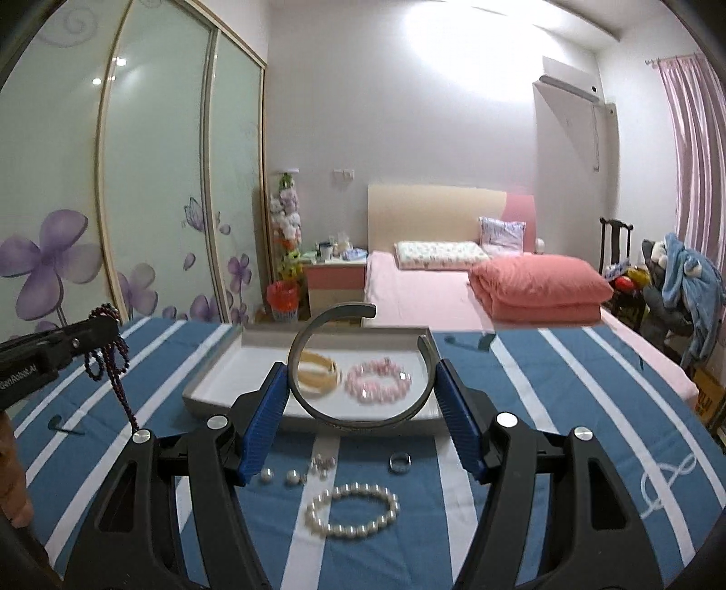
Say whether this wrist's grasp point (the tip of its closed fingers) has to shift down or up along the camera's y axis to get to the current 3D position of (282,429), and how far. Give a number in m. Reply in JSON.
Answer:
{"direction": "down", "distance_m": 0.114}

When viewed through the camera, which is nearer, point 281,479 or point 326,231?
point 281,479

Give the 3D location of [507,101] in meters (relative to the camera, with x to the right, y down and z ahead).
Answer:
(1.290, -1.721, 1.804)

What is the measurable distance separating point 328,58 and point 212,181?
155.8 centimetres

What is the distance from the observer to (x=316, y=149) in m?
2.080

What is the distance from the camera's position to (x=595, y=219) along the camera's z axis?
6.794ft

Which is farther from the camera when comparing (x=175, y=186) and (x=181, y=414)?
(x=175, y=186)

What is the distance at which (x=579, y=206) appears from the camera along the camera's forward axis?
2.052 m

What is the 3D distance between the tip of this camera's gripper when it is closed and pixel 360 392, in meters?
0.233

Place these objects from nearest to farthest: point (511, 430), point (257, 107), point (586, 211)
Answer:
point (511, 430) → point (257, 107) → point (586, 211)

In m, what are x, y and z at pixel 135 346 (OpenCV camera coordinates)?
(-0.467, 0.107, 0.431)

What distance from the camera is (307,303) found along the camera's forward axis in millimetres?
2318

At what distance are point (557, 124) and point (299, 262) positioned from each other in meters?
2.748

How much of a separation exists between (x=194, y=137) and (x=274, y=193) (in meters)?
0.953

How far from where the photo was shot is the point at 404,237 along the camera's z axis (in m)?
2.213

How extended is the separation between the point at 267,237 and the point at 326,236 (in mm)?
524

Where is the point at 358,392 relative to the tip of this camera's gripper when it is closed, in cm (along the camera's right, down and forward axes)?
(-0.6, 8.9, 21.6)

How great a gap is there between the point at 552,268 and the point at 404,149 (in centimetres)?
151.7

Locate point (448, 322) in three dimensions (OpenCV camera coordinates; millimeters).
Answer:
(379, 124, 1190)

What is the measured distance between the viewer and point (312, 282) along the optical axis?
211.4cm

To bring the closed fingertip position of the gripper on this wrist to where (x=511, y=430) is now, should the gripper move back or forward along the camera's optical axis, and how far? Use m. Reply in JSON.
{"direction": "back", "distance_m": 0.063}

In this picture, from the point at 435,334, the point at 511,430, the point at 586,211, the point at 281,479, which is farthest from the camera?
the point at 586,211

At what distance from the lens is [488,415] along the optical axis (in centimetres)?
7.9

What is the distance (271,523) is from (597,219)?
3.304 metres

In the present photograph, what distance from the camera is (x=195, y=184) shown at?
128.4 centimetres

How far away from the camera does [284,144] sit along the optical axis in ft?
6.782

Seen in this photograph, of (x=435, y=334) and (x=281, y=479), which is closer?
(x=281, y=479)
